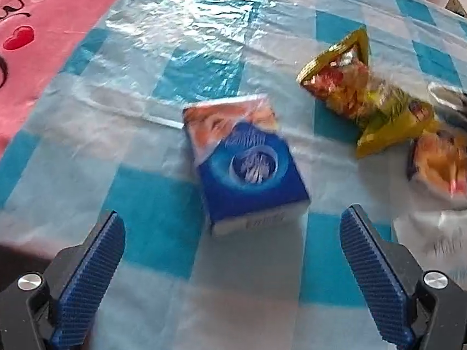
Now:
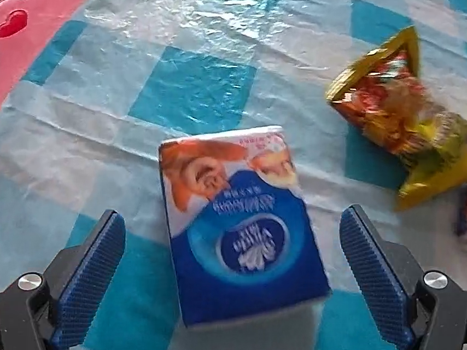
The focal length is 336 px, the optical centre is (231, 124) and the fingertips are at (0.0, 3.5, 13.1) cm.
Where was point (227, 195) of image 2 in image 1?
[234, 136]
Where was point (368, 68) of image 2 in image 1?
[329, 60]
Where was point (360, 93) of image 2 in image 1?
[322, 76]
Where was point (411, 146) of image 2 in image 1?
[362, 110]
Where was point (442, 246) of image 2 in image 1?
[396, 187]
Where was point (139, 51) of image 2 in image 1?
[153, 52]
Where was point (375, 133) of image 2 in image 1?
[336, 103]
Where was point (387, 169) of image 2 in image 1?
[347, 129]
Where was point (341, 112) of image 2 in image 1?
[309, 91]
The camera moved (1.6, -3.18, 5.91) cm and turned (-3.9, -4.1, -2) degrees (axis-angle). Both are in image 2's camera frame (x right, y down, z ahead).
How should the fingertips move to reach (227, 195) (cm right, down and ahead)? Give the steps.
Same point in image 1: (234, 136)
Lens distortion: small
With the camera's turn undone = (234, 136) rotated by (3.9, 4.1, 2) degrees = (258, 114)
Disparity in y = 114 − 195 = -81 px
Pixels from centre = 114 − 124 = -10 px
Depth = (focal length × move down − pixels from centre × move ahead) ÷ disparity = (336 × (-3.18) − (-10) × 5.91) ÷ (-81) = (-1068.48 − (-59.1)) ÷ (-81) = -1009.38 ÷ (-81) = 12.5 cm
Right of the camera = (x − centre x) × depth ÷ focal length = (227 − 231) × 12.5 ÷ 336 = -0.1 cm
Down from the camera = (y − centre y) × depth ÷ focal length = (195 − 124) × 12.5 ÷ 336 = 2.6 cm
From the fingertips = (right, down, depth) − fingertips = (-0.1, 2.6, 12.5) − (0.0, 3.5, 13.1) = (-0.1, -0.9, -0.6) cm
Between the fingers? yes
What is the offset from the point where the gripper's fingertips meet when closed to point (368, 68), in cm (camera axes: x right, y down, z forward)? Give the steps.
Same point in image 1: (329, 60)
Lens distortion: noticeable, but triangulation still works here
With the camera's turn undone = (329, 60) rotated by (3.9, 4.1, 2) degrees = (360, 38)
Disparity in y = 38 − 68 = -30 px
Pixels from centre = 38 − 124 = -86 px
Depth = (focal length × move down − pixels from centre × move ahead) ÷ disparity = (336 × (-3.18) − (-86) × 5.91) ÷ (-30) = (-1068.48 − (-508.26)) ÷ (-30) = -560.22 ÷ (-30) = 18.7 cm
Right of the camera ≈ 8.2 cm
Down from the camera ≈ -3.4 cm
From the fingertips = (right, down, depth) − fingertips = (8.2, -3.4, 18.7) − (0.0, 3.5, 13.1) = (8.2, -6.9, 5.6) cm
Between the fingers? no
